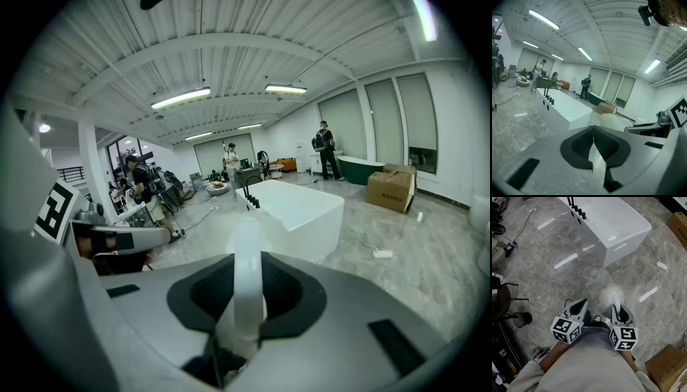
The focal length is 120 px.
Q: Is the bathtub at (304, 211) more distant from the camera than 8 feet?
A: Nope.
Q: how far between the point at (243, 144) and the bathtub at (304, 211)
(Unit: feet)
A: The segment joining the point at (243, 144) and the bathtub at (304, 211) has a length of 19.7 feet.
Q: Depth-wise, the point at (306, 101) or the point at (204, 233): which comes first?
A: Out of the point at (306, 101) and the point at (204, 233), closest to the camera is the point at (204, 233).
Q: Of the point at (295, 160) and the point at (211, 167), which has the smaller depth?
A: Of the point at (295, 160) and the point at (211, 167), the lower depth value goes to the point at (295, 160).
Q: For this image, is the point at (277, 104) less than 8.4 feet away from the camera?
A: Nope.
